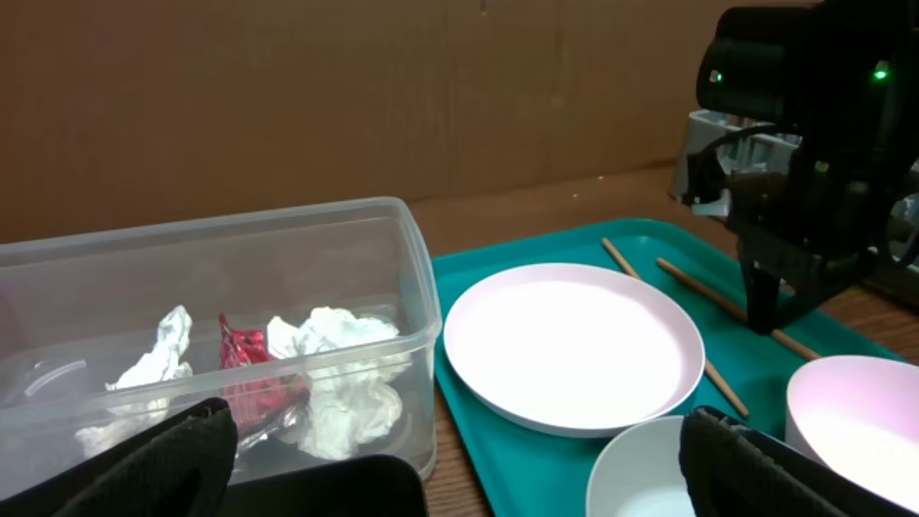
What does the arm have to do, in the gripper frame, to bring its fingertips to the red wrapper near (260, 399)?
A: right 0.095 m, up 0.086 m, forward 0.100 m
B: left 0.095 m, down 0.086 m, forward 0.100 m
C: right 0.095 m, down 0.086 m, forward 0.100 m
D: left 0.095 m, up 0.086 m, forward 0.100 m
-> B: left 0.095 m, down 0.086 m, forward 0.100 m
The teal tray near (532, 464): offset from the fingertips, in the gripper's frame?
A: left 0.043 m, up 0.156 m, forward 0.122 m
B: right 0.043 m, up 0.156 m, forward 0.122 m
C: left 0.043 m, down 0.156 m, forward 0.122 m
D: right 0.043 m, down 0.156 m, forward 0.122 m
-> D: right 0.043 m, down 0.156 m, forward 0.122 m
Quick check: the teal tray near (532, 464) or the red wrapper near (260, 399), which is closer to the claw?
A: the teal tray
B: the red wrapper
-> B: the red wrapper
